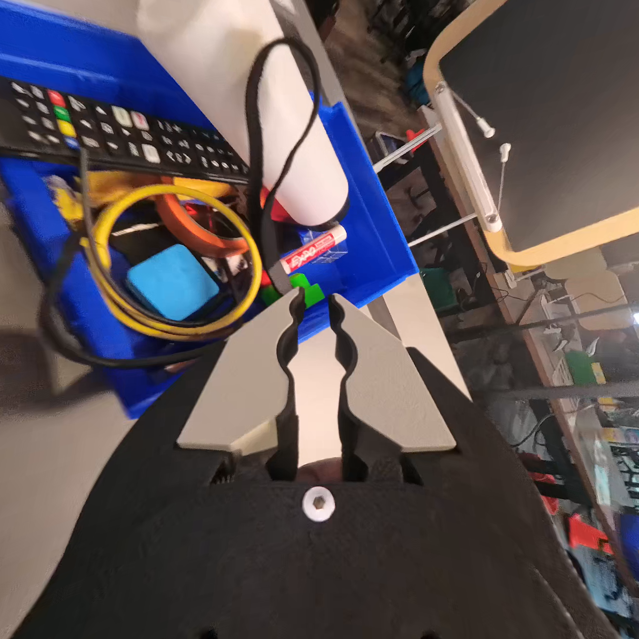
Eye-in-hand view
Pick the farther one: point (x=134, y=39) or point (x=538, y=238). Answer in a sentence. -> The farther one is point (x=538, y=238).
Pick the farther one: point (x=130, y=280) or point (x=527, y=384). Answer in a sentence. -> The farther one is point (x=527, y=384).
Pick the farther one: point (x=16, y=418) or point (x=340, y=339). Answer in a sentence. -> The farther one is point (x=16, y=418).
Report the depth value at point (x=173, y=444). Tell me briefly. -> Maybe 6 cm.
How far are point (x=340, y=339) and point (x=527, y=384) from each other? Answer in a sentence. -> The distance is about 187 cm.
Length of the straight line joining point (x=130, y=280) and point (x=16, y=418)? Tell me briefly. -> About 10 cm.
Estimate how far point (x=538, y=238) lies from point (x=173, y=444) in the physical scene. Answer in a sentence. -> It's about 44 cm.
